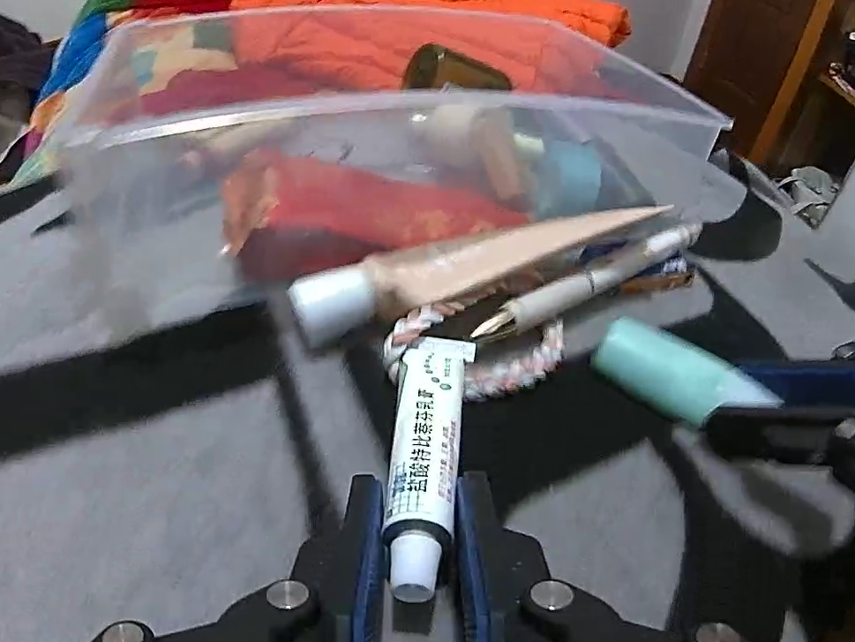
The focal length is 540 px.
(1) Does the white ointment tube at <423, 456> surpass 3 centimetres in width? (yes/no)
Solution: No.
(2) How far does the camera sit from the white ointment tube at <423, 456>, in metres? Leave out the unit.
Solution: 0.123
